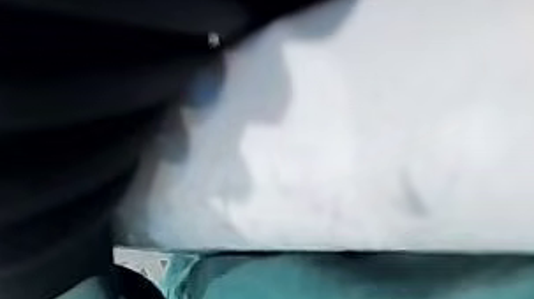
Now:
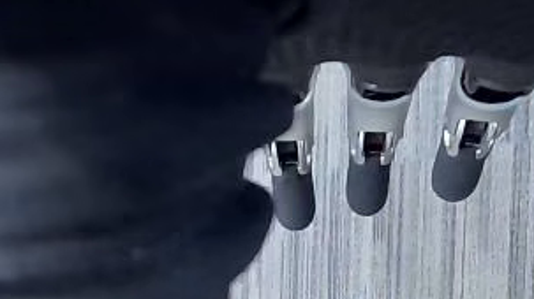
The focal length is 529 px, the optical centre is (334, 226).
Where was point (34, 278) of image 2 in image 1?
on the gripper
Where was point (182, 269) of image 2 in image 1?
on the gripper
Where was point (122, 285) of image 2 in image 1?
on the gripper
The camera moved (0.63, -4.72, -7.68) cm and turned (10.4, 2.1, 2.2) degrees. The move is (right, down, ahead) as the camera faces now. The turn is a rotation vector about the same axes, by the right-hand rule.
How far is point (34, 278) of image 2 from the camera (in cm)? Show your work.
In image 1: it moves with the camera, so can't triangulate
Depth by eye: about 5.2 cm
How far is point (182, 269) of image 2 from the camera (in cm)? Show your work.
In image 1: it moves with the camera, so can't triangulate
Depth by eye: about 6.0 cm
